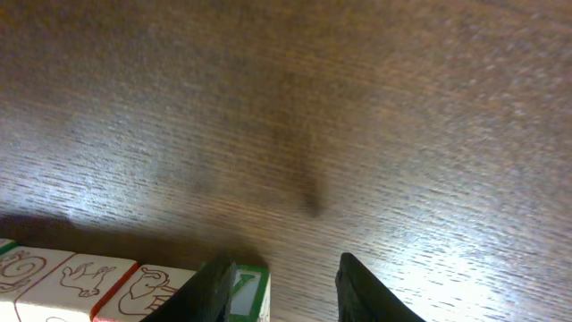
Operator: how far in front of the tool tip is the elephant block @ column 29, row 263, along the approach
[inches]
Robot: 0.8 in.
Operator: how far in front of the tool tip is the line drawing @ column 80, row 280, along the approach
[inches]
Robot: 0.5 in.
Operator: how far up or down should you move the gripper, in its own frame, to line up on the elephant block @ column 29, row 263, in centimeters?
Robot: It's 2.1 cm down.
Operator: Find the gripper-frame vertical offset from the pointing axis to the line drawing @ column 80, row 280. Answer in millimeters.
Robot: Move the gripper 20 mm down.
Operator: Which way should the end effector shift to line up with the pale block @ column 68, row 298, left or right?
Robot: For the pale block @ column 68, row 298, it's left.
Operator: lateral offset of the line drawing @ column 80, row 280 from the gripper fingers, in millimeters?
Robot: Around 81 mm left.
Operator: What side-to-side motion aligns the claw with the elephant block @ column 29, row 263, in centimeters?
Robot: It comes to 10.9 cm left.
